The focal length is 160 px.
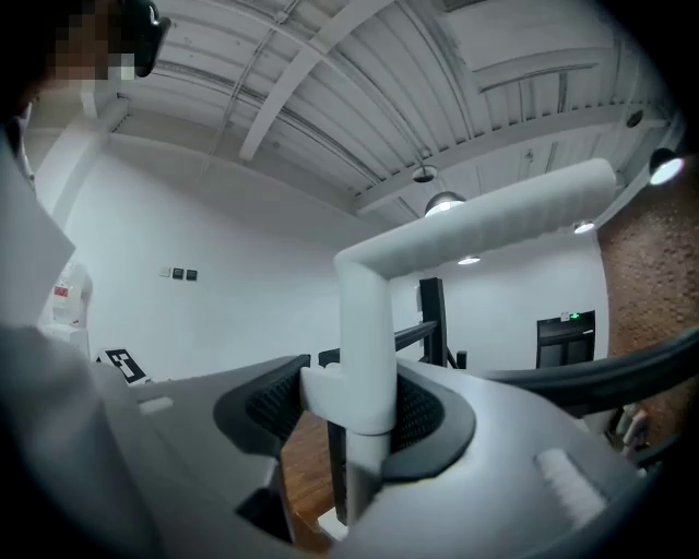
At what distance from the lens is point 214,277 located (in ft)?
4.214

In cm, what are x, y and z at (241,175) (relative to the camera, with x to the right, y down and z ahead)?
(-114.3, -113.5, 149.7)

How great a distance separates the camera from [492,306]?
369.6 cm

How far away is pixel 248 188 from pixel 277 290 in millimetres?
1197

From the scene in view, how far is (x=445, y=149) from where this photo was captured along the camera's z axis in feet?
5.387

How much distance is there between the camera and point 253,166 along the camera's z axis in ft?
5.119

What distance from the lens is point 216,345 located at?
121.0 centimetres

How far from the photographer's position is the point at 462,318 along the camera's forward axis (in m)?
4.218

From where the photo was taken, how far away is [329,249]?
2.270m

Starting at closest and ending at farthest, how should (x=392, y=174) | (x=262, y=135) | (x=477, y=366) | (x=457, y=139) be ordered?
(x=262, y=135) → (x=457, y=139) → (x=392, y=174) → (x=477, y=366)

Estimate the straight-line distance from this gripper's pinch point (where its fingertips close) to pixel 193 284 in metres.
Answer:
1.679

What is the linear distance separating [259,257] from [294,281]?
18.52 inches

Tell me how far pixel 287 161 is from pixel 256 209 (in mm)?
874

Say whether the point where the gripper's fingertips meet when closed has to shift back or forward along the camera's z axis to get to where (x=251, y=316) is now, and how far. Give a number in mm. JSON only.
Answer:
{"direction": "forward", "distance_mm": 1372}

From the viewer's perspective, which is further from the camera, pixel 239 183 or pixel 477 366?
pixel 477 366

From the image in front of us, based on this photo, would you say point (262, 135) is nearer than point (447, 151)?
Yes

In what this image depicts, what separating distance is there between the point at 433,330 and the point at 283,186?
85.82 inches

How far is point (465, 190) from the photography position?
238.4 centimetres

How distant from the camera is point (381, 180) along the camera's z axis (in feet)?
7.699

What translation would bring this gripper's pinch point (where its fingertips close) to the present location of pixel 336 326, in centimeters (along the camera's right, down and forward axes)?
(-9.8, 63.1, 208.9)

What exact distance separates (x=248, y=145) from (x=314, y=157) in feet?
2.834

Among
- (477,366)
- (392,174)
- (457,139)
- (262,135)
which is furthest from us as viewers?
(477,366)

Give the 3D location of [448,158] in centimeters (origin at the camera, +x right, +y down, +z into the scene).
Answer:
(130.7, -149.0, 161.8)

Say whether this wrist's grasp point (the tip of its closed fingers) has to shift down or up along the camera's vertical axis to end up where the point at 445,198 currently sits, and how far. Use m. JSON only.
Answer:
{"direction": "up", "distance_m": 0.804}

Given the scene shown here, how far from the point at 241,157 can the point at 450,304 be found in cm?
576.6

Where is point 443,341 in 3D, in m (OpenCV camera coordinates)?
(0.782, 0.507, 1.139)

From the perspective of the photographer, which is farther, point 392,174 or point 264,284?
point 392,174
